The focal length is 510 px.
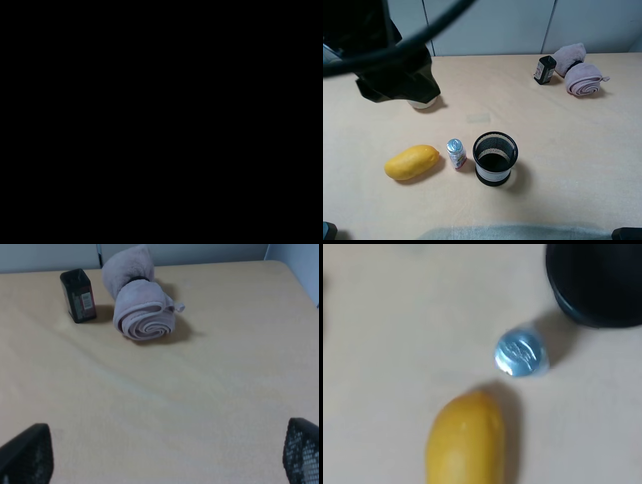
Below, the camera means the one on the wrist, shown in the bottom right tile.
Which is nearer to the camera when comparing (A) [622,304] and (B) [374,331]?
(A) [622,304]

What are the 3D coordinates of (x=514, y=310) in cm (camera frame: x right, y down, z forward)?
(2.6, -4.4, 41.9)

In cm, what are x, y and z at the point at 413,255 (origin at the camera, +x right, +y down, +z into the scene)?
(-5.8, -9.1, 42.8)

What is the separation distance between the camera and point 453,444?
0.38m

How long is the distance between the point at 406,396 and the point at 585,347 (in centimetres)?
15.5

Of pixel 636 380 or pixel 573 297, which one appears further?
pixel 636 380

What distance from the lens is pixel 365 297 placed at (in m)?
0.43

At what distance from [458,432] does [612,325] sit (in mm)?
133

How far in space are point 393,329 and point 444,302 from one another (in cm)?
5.1

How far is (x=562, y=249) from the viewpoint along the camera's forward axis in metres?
0.36

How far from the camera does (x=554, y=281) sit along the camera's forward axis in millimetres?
355

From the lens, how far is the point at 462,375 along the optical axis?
426 millimetres

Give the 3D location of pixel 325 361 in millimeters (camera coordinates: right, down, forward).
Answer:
(-138, -2, 442)

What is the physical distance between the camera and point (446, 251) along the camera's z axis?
0.42 meters

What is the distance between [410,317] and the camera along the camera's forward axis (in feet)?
1.41

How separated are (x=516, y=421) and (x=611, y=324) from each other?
121 mm

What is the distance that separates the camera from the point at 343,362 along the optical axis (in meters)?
0.44

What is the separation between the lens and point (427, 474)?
1.298 feet

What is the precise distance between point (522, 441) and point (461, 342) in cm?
9.6

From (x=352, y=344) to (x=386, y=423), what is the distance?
2.91 inches

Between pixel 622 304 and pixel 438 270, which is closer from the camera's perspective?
pixel 622 304
